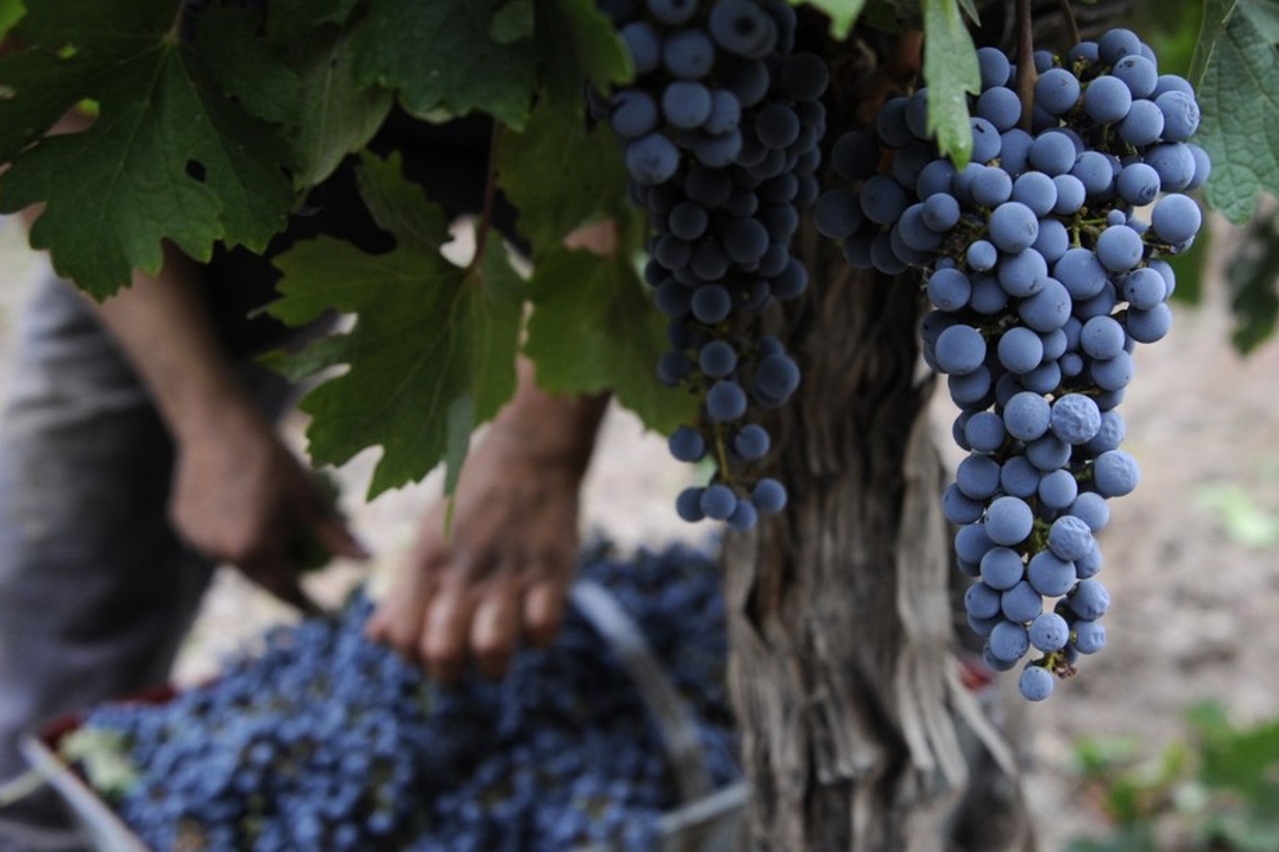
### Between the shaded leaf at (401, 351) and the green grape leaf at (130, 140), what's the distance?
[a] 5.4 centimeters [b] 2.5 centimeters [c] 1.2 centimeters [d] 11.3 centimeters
d

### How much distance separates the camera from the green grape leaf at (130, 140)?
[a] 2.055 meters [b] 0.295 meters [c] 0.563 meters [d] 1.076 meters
c

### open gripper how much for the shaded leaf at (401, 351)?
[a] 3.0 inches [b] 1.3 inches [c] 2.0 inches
a

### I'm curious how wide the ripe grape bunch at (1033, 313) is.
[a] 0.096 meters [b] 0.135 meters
a

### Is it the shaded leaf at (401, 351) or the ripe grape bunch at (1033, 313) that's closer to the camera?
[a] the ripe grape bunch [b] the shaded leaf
a

